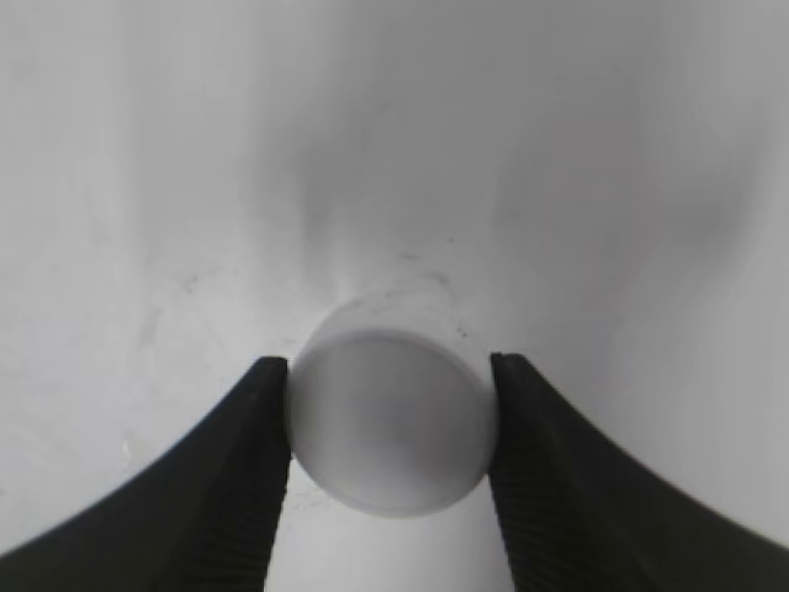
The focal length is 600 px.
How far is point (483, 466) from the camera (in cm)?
10.6
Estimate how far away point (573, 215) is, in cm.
14.3
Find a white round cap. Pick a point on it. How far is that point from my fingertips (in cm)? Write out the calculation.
Where the fingertips would meet: pixel (391, 400), depth ≈ 12.1 cm
White round cap: pixel (392, 426), depth ≈ 10.4 cm
Ahead = object depth - fingertip depth = 10.4 - 12.1 = -1.7 cm
Right of the fingertips ≈ 0.0 cm
Down from the fingertips ≈ 0.1 cm
Total distance = √(ahead² + right² + down²) = √((-1.7)² + 0.0² + 0.1²) = 1.7 cm
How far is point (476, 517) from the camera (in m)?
0.17
